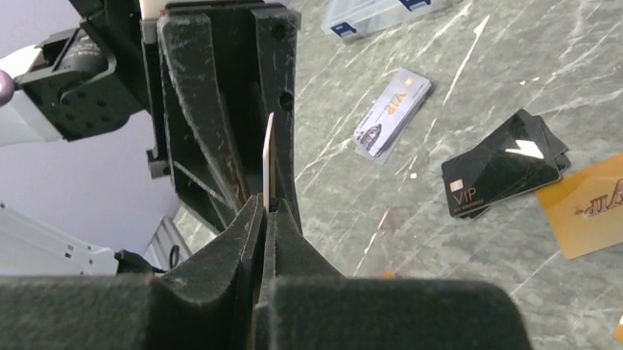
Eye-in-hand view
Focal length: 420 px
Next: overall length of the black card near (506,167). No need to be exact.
about 3 inches
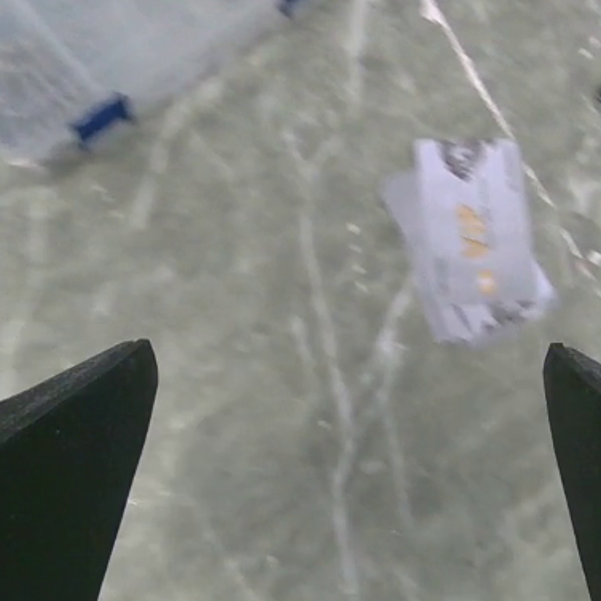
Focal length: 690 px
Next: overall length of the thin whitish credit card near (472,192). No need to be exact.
about 3 inches
